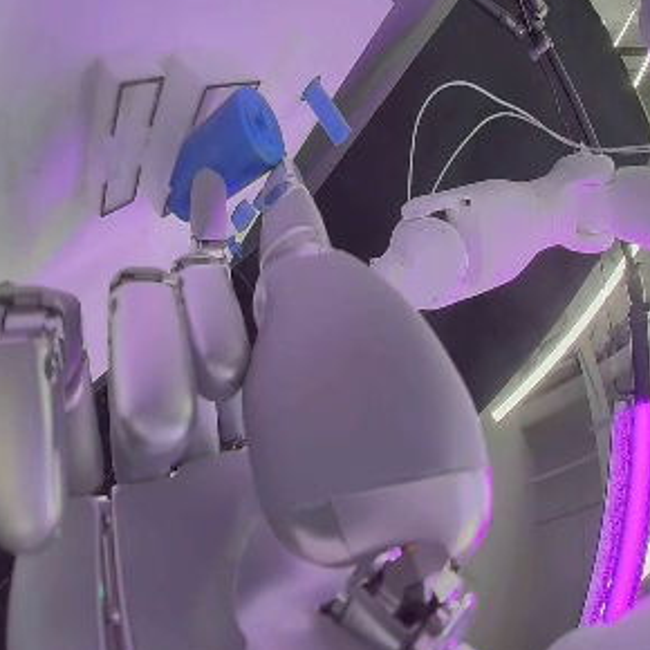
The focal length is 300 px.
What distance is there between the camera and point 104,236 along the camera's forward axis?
0.408 ft

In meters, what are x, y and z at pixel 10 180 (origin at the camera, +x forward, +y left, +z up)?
(0.055, 0.097, 0.033)

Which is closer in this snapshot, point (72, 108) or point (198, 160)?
point (72, 108)

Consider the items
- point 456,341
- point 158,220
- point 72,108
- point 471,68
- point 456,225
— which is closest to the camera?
point 72,108

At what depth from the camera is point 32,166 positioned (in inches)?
2.39

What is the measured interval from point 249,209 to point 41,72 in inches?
8.79

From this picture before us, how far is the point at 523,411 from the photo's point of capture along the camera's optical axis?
2646 mm

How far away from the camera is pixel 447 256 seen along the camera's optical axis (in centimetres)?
31.6

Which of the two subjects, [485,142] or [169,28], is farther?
[485,142]

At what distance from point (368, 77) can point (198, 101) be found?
341 millimetres

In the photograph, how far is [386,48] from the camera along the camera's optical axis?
311mm

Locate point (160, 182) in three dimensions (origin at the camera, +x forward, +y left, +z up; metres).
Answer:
(0.113, 0.072, 0.049)

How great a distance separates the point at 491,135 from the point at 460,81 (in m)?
0.118

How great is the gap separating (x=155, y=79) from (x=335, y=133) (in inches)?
5.76

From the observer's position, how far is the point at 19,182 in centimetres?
5.9

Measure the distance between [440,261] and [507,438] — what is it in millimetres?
2708

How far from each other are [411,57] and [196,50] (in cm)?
58.1

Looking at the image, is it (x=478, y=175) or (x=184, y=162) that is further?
(x=478, y=175)

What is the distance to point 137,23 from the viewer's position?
0.060 m

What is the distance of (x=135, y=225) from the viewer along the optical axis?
0.144m

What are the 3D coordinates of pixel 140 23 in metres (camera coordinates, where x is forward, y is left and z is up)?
(0.061, 0.054, 0.073)

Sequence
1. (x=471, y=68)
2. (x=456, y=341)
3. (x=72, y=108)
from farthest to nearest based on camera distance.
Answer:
(x=456, y=341), (x=471, y=68), (x=72, y=108)

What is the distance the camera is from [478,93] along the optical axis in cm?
54.5
